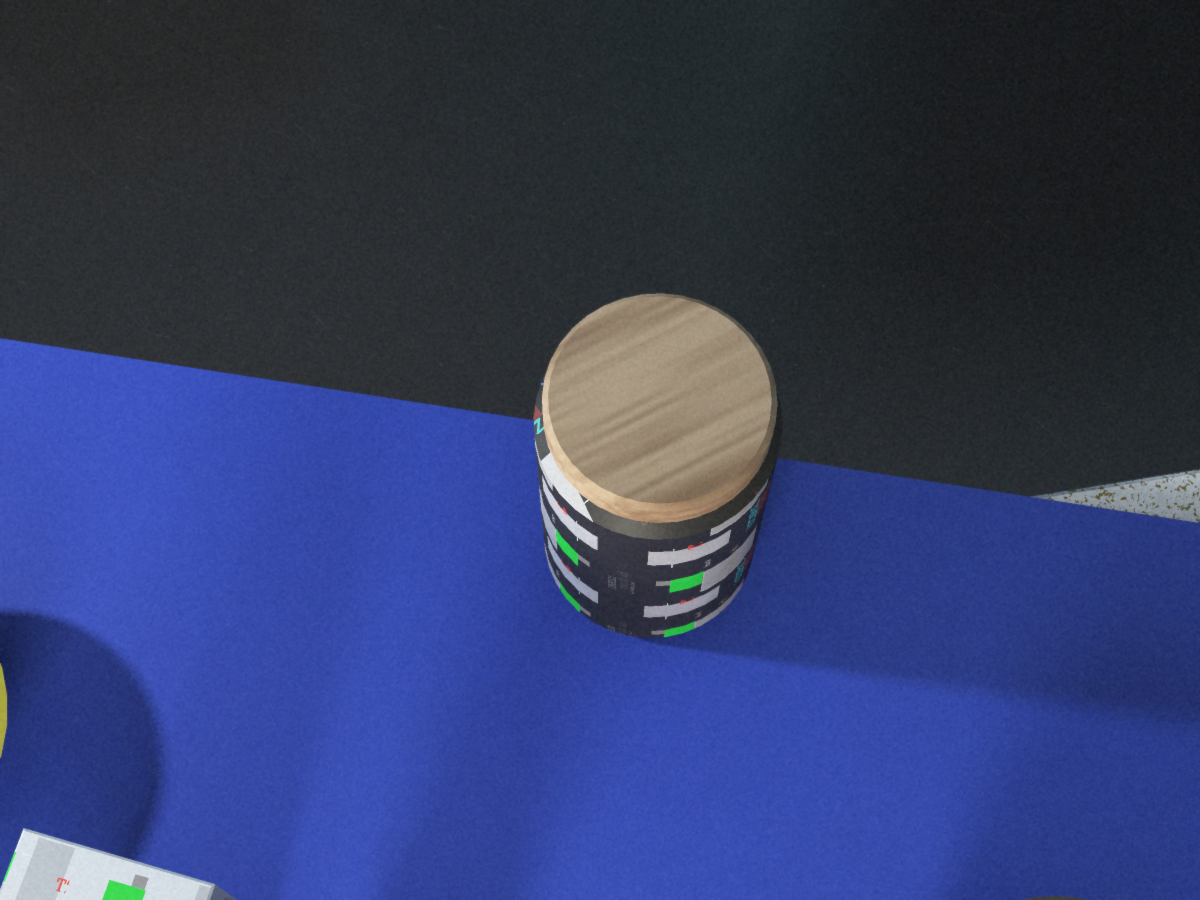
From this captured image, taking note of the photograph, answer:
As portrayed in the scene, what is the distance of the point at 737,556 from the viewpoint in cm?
65.9

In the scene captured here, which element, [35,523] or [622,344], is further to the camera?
[35,523]

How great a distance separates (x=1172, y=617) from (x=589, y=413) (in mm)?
268

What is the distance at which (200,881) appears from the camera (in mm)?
579

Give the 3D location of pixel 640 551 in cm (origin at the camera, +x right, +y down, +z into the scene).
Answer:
(1.3, 3.3, 61.4)

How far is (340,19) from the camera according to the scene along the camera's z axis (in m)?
1.68

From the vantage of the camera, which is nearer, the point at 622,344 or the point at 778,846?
the point at 622,344

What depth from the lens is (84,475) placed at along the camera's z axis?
0.74m

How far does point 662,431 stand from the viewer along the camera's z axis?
593mm

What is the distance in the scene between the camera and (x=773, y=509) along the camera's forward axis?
0.74m

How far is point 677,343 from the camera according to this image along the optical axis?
0.60 m

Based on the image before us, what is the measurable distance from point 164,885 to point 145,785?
128mm

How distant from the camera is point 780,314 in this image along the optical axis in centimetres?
157.7

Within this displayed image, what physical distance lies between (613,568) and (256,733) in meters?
0.16

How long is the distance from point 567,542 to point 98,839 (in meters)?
0.21

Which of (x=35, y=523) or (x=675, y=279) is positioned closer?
(x=35, y=523)

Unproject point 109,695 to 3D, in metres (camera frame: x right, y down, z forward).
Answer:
(-0.185, 0.093, 0.713)
